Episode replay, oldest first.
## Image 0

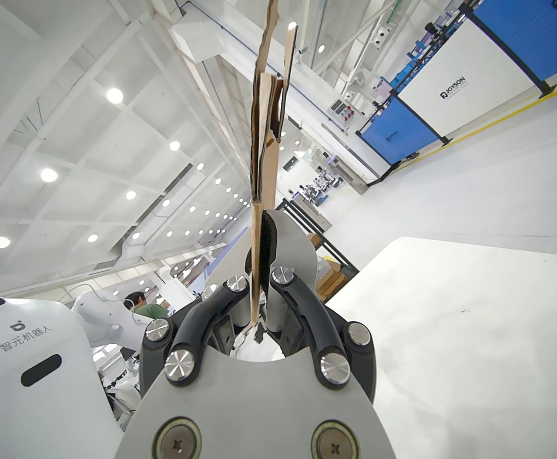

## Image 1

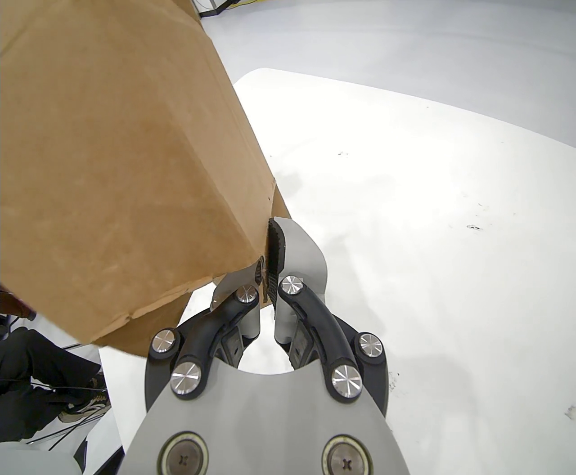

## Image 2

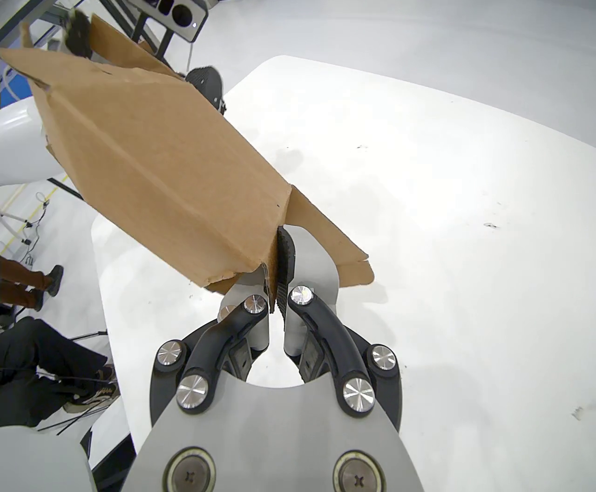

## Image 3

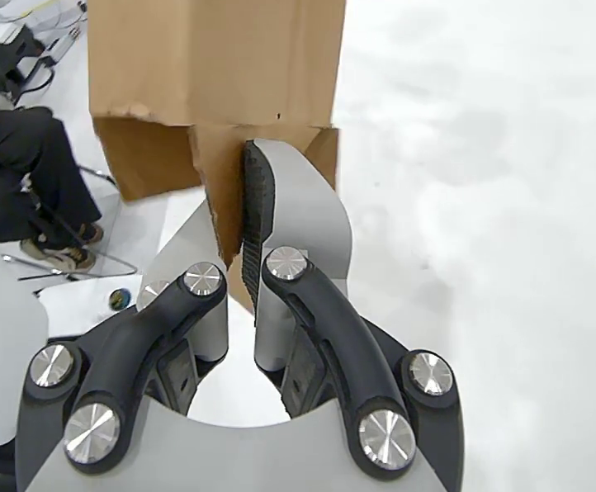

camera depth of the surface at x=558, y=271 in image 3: 28 centimeters
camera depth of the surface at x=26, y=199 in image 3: 84 centimeters
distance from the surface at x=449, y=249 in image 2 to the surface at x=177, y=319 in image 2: 33 centimeters
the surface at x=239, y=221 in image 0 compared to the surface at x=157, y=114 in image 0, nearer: The surface at x=157, y=114 in image 0
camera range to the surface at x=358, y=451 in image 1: 4 centimeters
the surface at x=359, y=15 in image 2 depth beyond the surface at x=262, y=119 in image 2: 141 centimeters
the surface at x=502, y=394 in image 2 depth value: 15 centimeters
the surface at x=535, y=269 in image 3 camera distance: 28 centimeters
